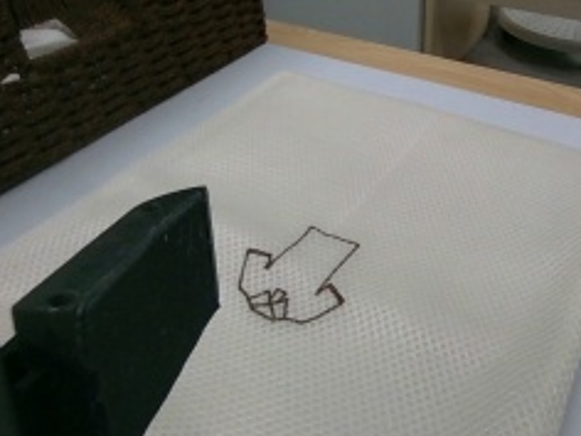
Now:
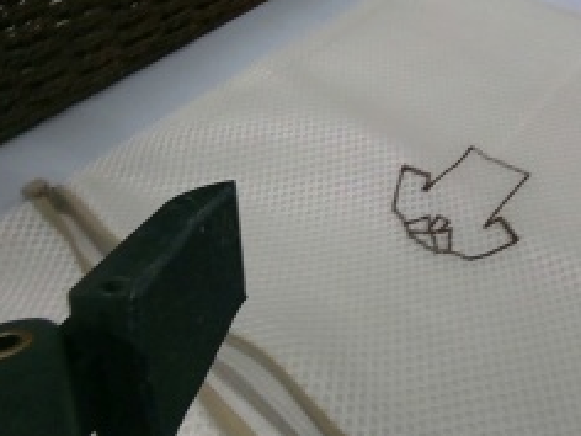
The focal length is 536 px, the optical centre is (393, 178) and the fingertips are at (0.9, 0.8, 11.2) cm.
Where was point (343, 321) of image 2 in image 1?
[183, 390]
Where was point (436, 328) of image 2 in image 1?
[267, 386]
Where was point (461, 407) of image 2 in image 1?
out of view
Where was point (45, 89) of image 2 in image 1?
out of view
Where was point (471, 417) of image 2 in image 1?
out of view
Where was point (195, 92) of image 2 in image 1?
[66, 203]
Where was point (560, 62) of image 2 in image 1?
[395, 146]
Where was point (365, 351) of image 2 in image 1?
[201, 413]
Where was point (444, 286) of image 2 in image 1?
[277, 349]
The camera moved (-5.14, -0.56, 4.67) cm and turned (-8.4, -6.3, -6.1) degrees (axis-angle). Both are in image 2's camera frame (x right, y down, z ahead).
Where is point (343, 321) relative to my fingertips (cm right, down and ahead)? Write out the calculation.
Match in image 1: (183, 390)
Lens distortion: small
Corrected for the turn = (183, 390) rotated by (8.4, 6.3, 6.1) degrees = (240, 279)
Parallax in x = 240 - 343 = -103 px
Pixels from centre = 240 - 393 = -153 px
Depth = (focal length * move right - pixels from centre * move ahead) / parallax = (536 * (-5.14) - (-153) * 4.67) / (-103) = (-2755.04 - (-714.51)) / (-103) = -2040.53 / (-103) = 19.8 cm
Right of the camera = (x - centre x) * depth / focal length = (343 - 393) * 19.8 / 536 = -1.8 cm
Down from the camera = (y - centre y) * depth / focal length = (321 - 178) * 19.8 / 536 = 5.3 cm
From the fingertips = (right, down, depth) - fingertips = (-1.8, 5.3, 19.8) - (0.9, 0.8, 11.2) = (-2.7, 4.5, 8.6) cm
Would the fingertips close on that exact spot? no
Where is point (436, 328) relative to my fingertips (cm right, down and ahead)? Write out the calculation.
Match in image 1: (267, 386)
Lens distortion: small
Corrected for the turn = (267, 386) rotated by (8.4, 6.3, 6.1) degrees = (316, 286)
Parallax in x = 316 - 436 = -120 px
Pixels from centre = 316 - 393 = -77 px
Depth = (focal length * move right - pixels from centre * move ahead) / parallax = (536 * (-5.14) - (-77) * 4.67) / (-120) = (-2755.04 - (-359.59)) / (-120) = -2395.45 / (-120) = 20.0 cm
Right of the camera = (x - centre x) * depth / focal length = (436 - 393) * 20.0 / 536 = 1.6 cm
Down from the camera = (y - centre y) * depth / focal length = (328 - 178) * 20.0 / 536 = 5.6 cm
From the fingertips = (right, down, depth) - fingertips = (1.6, 5.6, 20.0) - (0.9, 0.8, 11.2) = (0.7, 4.8, 8.8) cm
Would the fingertips close on that exact spot? no
